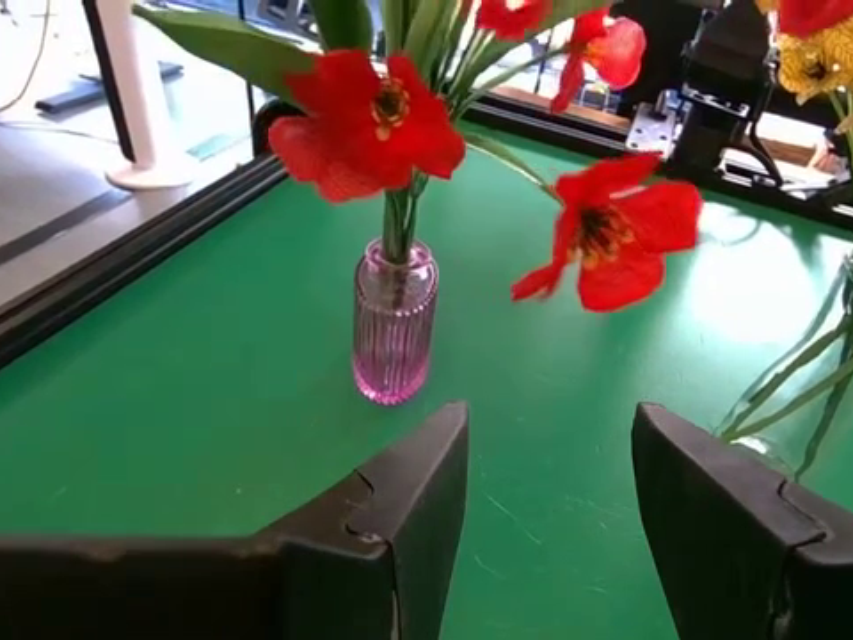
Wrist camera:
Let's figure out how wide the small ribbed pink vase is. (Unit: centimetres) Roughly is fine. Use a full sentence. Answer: The span of the small ribbed pink vase from edge to edge is 4 cm.
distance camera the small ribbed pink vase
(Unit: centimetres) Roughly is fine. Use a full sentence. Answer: The image puts the small ribbed pink vase at a depth of 29 cm.
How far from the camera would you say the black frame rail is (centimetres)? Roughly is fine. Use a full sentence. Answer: The distance between the lens and the black frame rail is 42 cm.
